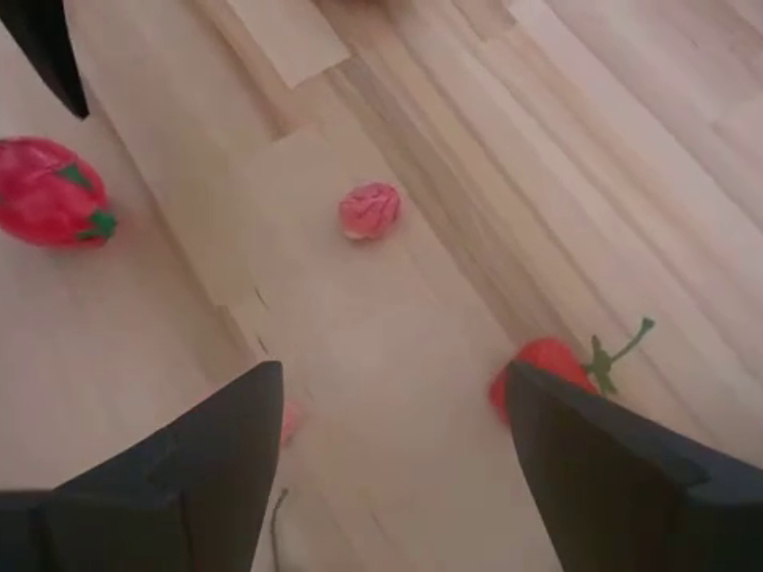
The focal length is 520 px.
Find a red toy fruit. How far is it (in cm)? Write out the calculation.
Location: (34, 185)
Opposite edges: (17, 237), (63, 146)
Size in the image = √((63 - 17)² + (237 - 146)²) = 102 px
Actual size ≈ 4.5 cm
Distance from the camera = focal length × actual size / size in the image = 520 × 4.5 / 102 = 22.9 cm
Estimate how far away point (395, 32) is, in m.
0.297
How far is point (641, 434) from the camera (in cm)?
7.2
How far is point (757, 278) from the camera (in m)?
0.256
